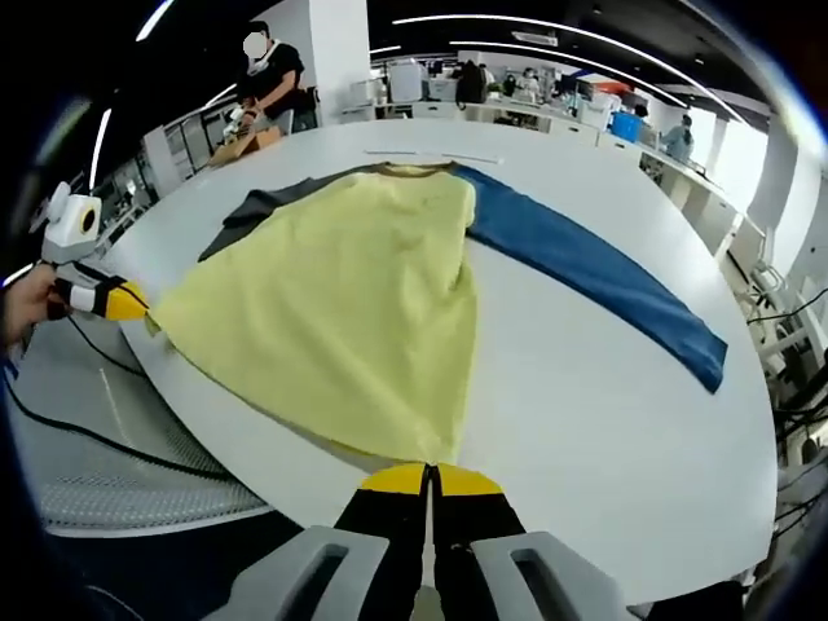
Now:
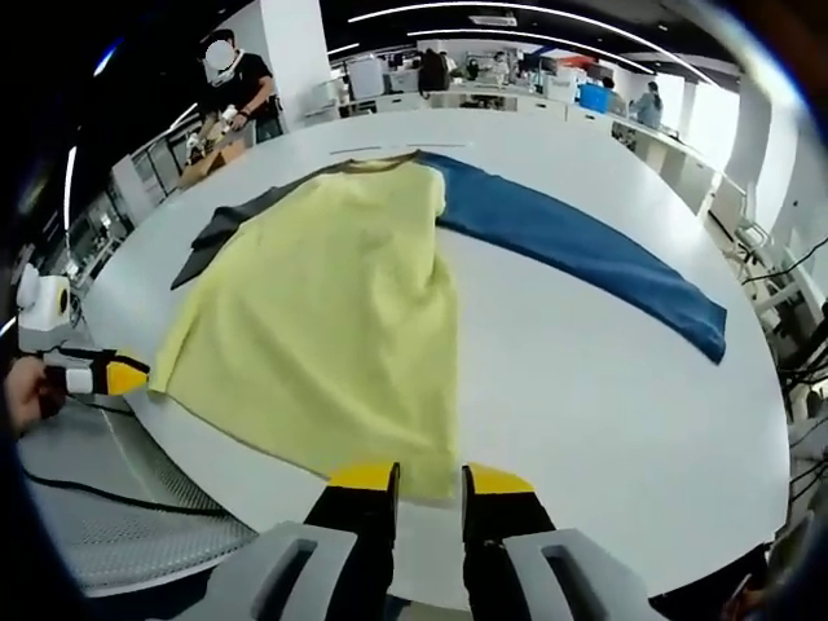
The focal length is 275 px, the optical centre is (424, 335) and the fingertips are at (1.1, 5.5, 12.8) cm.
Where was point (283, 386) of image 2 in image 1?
[307, 364]
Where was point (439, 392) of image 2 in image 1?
[455, 390]
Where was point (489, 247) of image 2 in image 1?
[513, 262]
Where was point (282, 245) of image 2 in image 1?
[317, 234]
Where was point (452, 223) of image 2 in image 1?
[479, 235]
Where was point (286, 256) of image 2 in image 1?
[320, 245]
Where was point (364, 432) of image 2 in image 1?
[384, 417]
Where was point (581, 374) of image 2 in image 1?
[585, 387]
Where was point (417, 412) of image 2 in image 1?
[434, 405]
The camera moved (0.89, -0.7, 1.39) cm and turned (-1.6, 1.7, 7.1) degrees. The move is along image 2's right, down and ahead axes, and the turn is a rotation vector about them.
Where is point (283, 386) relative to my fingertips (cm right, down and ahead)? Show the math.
In image 1: (307, 364)
Lens distortion: too large to triangulate
Depth ≈ 15.6 cm
Right of the camera ≈ -8.9 cm
Down from the camera ≈ 3.2 cm
From the fingertips = (right, down, depth) − fingertips = (-8.9, 3.2, 15.6) − (1.1, 5.5, 12.8) = (-10.0, -2.3, 2.8) cm
Would closing now pinch that exact spot? no
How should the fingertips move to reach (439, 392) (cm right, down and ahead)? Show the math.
In image 1: (455, 390)
Lens distortion: small
Without the rotation = (455, 390) rotated by (1.6, -1.7, -7.1) degrees = (453, 378)
Parallax in x = 453 − 439 = 14 px
Pixels from centre = 453 − 424 = 29 px
Depth = (focal length × move right − pixels from centre × move ahead) / parallax = (275 × 0.89 − 29 × 1.39) / 14 = (244.75 − 40.31) / 14 = 204.44 / 14 = 14.6 cm
Right of the camera = (x − centre x) × depth / focal length = (439 − 424) × 14.6 / 275 = 0.8 cm
Down from the camera = (y − centre y) × depth / focal length = (392 − 335) × 14.6 / 275 = 3.0 cm
From the fingertips = (right, down, depth) − fingertips = (0.8, 3.0, 14.6) − (1.1, 5.5, 12.8) = (-0.3, -2.5, 1.8) cm
Would closing now pinch that exact spot? no
